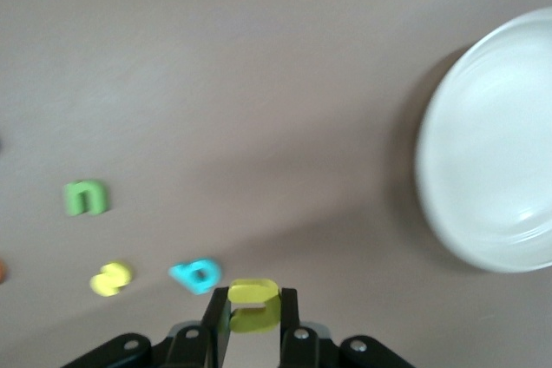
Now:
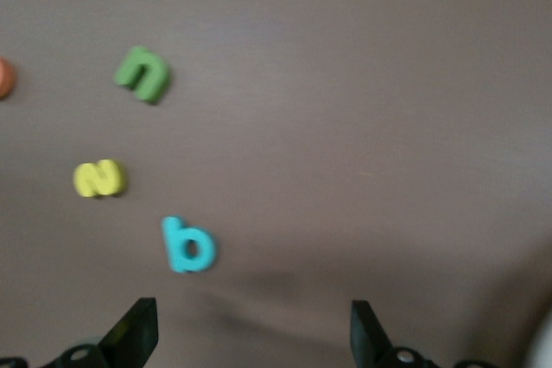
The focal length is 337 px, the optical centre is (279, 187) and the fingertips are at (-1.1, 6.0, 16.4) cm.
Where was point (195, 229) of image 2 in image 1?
[193, 262]
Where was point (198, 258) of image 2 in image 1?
[209, 276]
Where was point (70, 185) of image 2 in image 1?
[96, 295]
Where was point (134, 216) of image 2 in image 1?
[151, 282]
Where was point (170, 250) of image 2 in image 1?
[188, 284]
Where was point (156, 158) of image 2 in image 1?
[136, 239]
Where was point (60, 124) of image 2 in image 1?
[55, 266]
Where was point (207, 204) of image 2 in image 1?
[189, 242]
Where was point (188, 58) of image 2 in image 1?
[107, 166]
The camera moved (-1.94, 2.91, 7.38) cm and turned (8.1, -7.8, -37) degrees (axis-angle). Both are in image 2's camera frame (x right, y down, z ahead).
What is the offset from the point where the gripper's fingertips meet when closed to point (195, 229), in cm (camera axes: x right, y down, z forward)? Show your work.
Match in image 1: (193, 262)
Lens distortion: small
Corrected for the turn = (193, 262) rotated by (-8.1, 7.8, 37) degrees = (194, 254)
Disparity in y = 254 - 229 = 25 px
Pixels from centre = 254 - 187 = 67 px
Depth = (focal length * move down - pixels from centre * move ahead) / disparity = (337 * 2.91 - 67 * 7.38) / 25 = (980.67 - 494.46) / 25 = 486.21 / 25 = 19.4 cm
Right of the camera = (x - centre x) * depth / focal length = (195 - 279) * 19.4 / 337 = -4.8 cm
Down from the camera = (y - centre y) * depth / focal length = (229 - 187) * 19.4 / 337 = 2.4 cm
Offset = (right, down, depth) - fingertips = (-4.8, 2.4, 19.4) - (-1.1, 6.0, 16.4) = (-3.7, -3.6, 3.0) cm
Between the fingers? no
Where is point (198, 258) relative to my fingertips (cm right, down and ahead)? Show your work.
Match in image 1: (209, 276)
Lens distortion: small, but the point shifts too little to triangulate reliably
Depth by eye ≈ 18.8 cm
Right of the camera = (x - centre x) * depth / focal length = (198 - 279) * 18.8 / 337 = -4.5 cm
Down from the camera = (y - centre y) * depth / focal length = (258 - 187) * 18.8 / 337 = 4.0 cm
Offset = (right, down, depth) - fingertips = (-4.5, 4.0, 18.8) - (-1.1, 6.0, 16.4) = (-3.4, -2.0, 2.4) cm
Between the fingers? no
